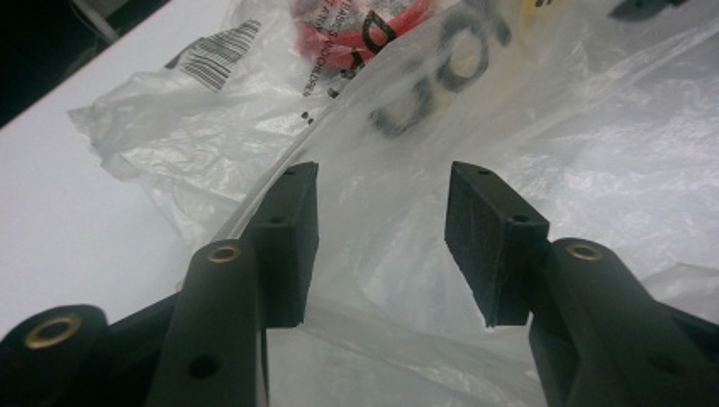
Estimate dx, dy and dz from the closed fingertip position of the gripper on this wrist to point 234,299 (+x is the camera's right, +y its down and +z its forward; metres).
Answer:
(-0.031, 0.014, -0.051)

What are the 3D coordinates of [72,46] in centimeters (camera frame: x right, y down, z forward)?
(-123.6, -67.5, 156.8)

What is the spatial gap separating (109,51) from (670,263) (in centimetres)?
45.4

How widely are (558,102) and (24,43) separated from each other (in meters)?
1.925

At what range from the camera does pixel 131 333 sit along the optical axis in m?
0.060

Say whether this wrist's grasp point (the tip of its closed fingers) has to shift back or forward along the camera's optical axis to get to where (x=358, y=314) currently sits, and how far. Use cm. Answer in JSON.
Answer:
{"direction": "forward", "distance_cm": 4.9}

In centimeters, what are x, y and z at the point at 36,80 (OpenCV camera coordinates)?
(-130.3, -49.7, 147.3)

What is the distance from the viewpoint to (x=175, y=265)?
0.204 m

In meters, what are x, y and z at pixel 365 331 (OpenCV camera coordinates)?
(0.002, 0.055, 0.158)

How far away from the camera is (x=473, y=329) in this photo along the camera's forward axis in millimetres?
149

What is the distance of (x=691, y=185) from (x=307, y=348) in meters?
0.185

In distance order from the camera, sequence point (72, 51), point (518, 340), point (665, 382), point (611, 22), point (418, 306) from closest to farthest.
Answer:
point (665, 382), point (518, 340), point (418, 306), point (611, 22), point (72, 51)

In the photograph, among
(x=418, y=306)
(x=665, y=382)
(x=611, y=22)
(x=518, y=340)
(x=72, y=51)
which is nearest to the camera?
(x=665, y=382)

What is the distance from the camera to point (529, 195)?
0.578 feet

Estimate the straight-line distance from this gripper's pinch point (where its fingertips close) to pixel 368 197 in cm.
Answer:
6.6

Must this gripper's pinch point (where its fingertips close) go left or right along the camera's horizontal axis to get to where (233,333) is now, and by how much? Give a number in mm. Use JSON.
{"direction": "left", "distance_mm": 29}

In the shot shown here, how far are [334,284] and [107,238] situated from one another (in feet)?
0.515

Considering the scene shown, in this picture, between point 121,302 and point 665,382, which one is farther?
point 121,302

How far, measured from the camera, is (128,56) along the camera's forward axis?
33.7cm

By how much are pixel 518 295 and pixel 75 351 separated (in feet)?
0.256

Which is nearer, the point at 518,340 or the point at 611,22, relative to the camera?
the point at 518,340

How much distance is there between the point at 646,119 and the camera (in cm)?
18.1

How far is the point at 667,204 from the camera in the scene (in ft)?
0.524

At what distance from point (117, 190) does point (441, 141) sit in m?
0.215

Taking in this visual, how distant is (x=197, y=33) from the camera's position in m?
0.329

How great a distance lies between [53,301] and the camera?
0.211m
